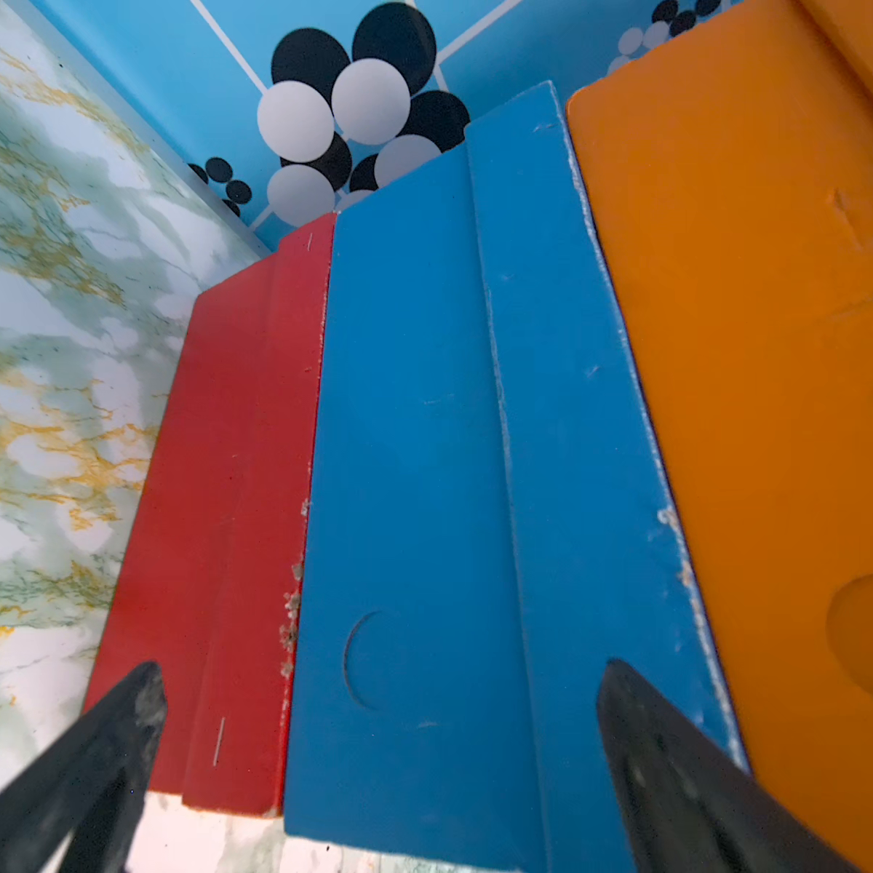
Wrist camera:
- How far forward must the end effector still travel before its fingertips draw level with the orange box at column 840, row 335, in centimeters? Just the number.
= 5.0
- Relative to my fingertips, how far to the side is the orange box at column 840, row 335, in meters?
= 0.112 to the right
